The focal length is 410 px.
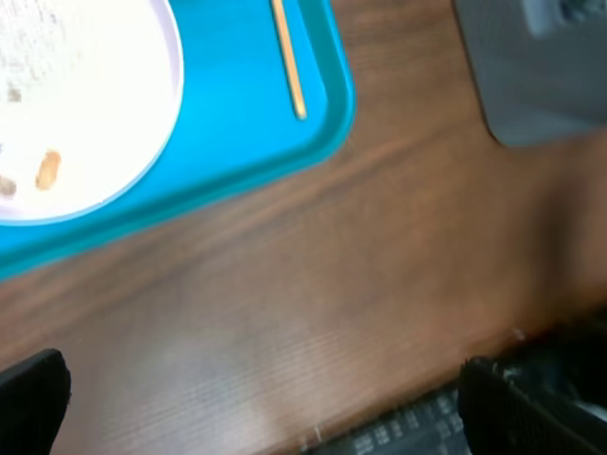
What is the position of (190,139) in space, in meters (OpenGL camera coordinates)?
(-0.076, 0.059, -0.270)

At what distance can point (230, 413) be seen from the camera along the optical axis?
29.8cm

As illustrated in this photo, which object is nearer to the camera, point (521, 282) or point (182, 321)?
point (182, 321)

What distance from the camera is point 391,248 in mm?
332

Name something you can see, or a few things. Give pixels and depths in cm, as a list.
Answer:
- plate (25,89): 23.2 cm

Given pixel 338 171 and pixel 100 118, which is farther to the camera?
pixel 338 171

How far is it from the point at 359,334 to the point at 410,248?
7.9 centimetres

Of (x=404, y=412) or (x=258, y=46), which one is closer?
(x=258, y=46)

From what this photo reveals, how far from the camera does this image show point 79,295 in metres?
0.26

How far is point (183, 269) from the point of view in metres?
0.28

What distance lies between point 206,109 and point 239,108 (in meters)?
0.02

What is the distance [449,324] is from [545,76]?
199mm

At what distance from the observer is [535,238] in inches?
14.94

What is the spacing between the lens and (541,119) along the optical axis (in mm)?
313

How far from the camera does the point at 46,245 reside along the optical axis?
0.24m

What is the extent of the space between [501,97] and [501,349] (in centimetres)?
21.3

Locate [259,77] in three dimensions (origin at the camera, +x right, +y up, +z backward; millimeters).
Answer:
(-31, 104, -283)

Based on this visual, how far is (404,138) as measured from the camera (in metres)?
0.33
